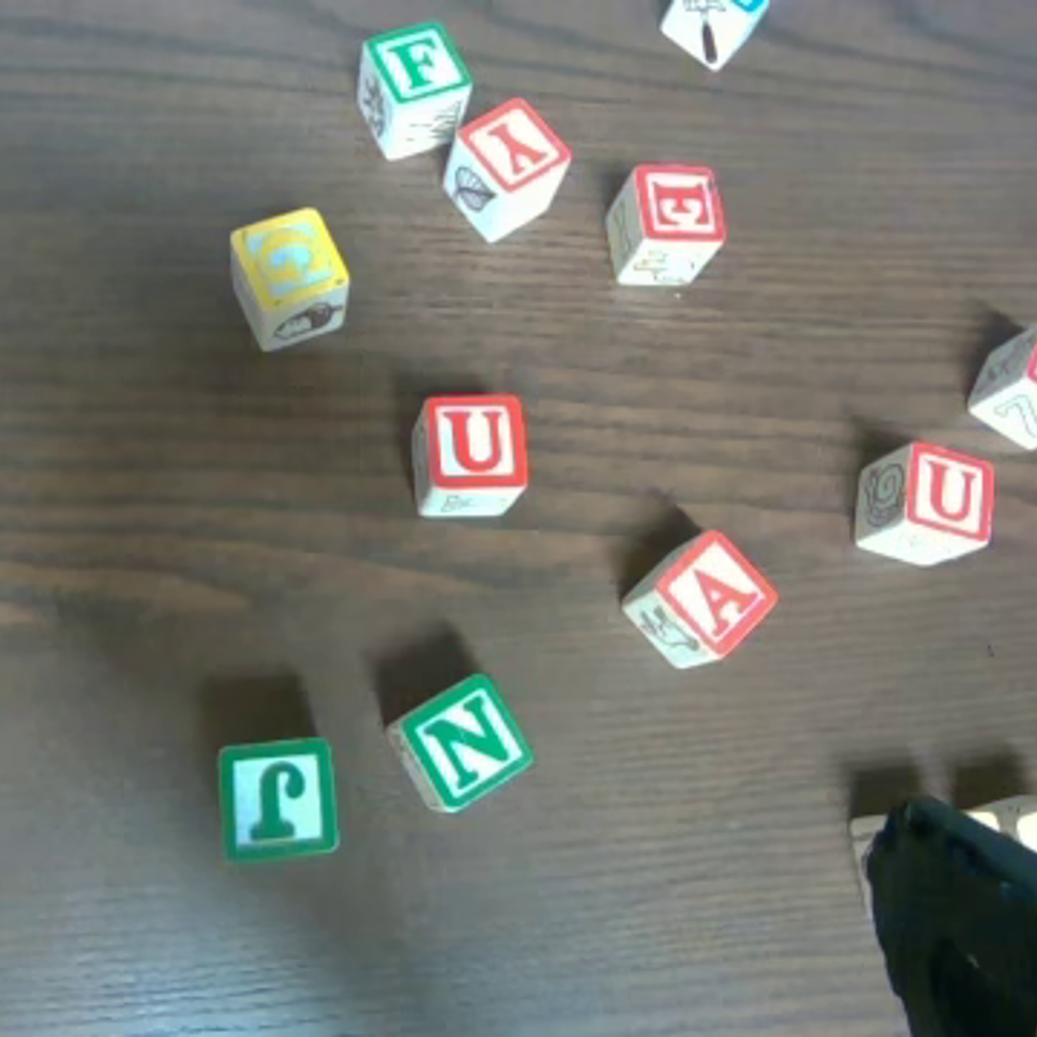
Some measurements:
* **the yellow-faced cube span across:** 0.035 meters.
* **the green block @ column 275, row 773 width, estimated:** 0.029 meters.
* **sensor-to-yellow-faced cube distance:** 0.296 meters.
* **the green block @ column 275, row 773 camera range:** 0.253 meters.
